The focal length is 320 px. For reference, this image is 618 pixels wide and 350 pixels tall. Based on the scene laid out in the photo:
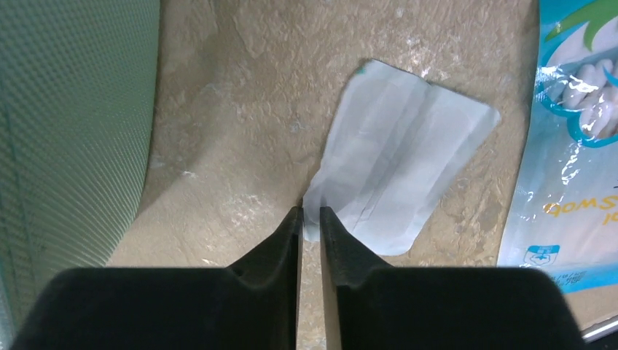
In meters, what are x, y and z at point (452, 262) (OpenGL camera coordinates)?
(0.077, -0.046, -0.177)

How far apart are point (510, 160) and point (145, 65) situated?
0.156 metres

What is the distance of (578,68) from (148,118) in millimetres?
161

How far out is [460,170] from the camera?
14.6 centimetres

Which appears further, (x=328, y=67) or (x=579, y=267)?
(x=579, y=267)

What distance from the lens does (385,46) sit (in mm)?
117

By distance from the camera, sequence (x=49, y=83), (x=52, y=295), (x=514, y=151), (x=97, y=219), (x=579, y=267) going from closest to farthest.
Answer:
1. (x=52, y=295)
2. (x=49, y=83)
3. (x=97, y=219)
4. (x=514, y=151)
5. (x=579, y=267)

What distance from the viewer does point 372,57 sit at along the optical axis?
4.67 inches

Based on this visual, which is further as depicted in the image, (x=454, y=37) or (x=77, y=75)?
(x=454, y=37)

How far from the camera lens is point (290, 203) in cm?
14.9

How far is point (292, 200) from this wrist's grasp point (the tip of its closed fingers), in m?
0.010

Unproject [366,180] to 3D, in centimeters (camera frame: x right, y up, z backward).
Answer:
(2.4, 0.0, -14.3)

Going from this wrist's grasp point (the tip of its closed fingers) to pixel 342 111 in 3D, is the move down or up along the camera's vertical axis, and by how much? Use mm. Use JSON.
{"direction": "up", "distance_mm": 43}

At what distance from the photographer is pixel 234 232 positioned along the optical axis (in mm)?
155

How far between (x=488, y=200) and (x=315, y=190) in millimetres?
87

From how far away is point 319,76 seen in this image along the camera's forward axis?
0.121 meters

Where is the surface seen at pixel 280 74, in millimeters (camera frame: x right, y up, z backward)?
(-13, 40, -120)

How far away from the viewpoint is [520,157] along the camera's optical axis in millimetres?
145

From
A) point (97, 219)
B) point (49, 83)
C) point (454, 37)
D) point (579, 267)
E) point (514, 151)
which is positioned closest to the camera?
point (49, 83)

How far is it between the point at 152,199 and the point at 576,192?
0.192m

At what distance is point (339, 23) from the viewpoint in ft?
0.369

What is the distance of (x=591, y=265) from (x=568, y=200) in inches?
2.53

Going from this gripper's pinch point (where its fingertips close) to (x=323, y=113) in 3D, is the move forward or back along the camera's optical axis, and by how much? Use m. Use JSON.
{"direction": "back", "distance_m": 0.021}

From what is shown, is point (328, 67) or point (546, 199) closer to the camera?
point (328, 67)

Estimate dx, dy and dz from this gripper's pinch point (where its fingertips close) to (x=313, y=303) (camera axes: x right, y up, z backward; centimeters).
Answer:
(0.1, -5.7, -3.6)

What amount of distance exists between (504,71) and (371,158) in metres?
0.063

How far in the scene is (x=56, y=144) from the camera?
0.226 feet
